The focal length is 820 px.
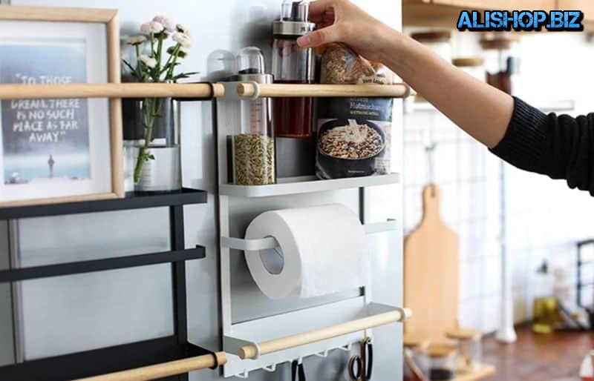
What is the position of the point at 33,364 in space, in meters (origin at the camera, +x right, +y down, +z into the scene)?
(-0.31, 0.20, 0.96)

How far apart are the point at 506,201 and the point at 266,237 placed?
1.65 m

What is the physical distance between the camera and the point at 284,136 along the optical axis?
112 cm

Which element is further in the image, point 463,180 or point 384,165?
point 463,180

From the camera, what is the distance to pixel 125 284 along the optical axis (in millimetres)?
1026

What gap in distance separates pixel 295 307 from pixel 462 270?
1.50 m

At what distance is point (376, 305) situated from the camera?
4.13 ft

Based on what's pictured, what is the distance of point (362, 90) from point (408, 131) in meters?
1.30

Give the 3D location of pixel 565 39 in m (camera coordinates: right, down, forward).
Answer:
(0.94, -0.53, 2.87)

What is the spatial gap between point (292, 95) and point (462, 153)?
1.65 m

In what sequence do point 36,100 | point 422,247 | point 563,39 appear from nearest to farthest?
1. point 36,100
2. point 422,247
3. point 563,39

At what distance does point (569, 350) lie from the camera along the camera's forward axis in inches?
97.9

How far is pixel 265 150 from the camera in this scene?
1068mm

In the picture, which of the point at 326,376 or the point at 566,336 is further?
the point at 566,336

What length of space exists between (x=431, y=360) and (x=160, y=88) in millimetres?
1456

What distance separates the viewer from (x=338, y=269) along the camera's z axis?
1.11 m

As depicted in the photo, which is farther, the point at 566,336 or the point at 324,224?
the point at 566,336

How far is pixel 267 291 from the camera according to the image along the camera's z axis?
1.10 meters

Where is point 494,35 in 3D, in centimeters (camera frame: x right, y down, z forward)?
(60, -47, 247)

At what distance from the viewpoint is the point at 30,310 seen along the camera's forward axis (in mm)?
957

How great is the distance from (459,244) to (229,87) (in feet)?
5.53

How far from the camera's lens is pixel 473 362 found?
89.8 inches

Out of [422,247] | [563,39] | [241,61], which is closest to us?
[241,61]
